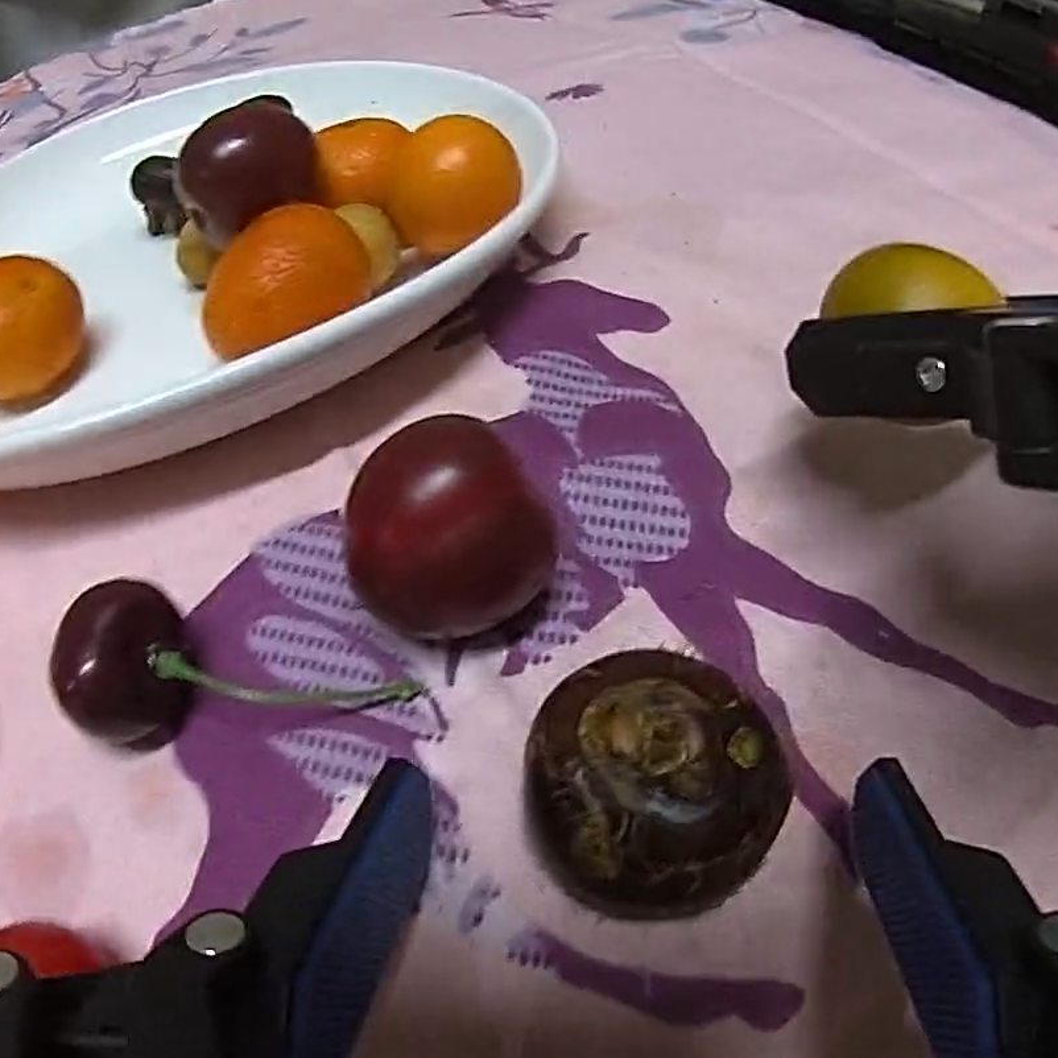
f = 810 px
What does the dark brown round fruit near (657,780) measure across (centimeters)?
~3.9 cm

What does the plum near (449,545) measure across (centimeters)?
~3.6 cm

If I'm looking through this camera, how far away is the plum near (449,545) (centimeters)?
~12.9 cm

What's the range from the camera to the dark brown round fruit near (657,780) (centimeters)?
~11.3 cm

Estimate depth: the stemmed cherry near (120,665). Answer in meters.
~0.117 m

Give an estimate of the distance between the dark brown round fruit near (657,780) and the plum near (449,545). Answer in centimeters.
~5.0 cm

